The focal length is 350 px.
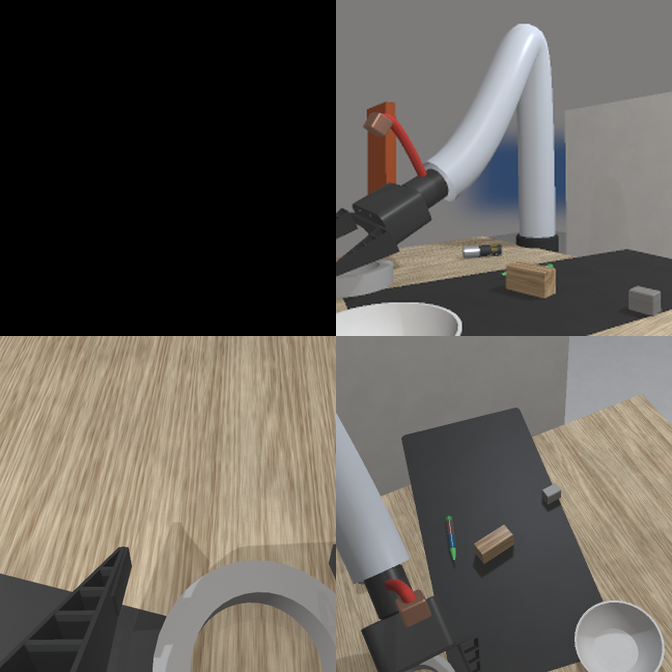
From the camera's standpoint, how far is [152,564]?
21.6cm

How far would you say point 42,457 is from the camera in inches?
10.05

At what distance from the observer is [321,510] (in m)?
0.234

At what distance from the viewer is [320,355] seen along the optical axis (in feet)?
1.034

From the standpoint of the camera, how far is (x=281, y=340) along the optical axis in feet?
1.063

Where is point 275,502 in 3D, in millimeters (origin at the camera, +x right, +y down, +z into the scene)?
(76, -2, 238)

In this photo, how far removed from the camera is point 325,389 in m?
0.293

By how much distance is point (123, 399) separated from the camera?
284 millimetres

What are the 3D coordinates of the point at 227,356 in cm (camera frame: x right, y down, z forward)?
(5.4, -13.4, 31.1)

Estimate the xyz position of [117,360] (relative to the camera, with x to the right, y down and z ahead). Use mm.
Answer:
(-43, -124, 306)

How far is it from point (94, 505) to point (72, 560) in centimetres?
3.9

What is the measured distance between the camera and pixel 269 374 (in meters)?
0.301

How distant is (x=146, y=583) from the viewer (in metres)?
0.211
